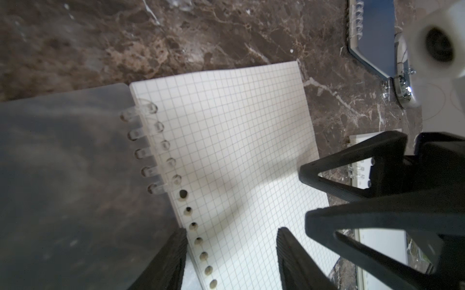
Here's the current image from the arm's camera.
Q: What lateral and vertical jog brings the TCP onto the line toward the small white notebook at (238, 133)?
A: 5 millimetres to the right / 40 millimetres up
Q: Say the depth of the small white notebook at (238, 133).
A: ~121 millimetres
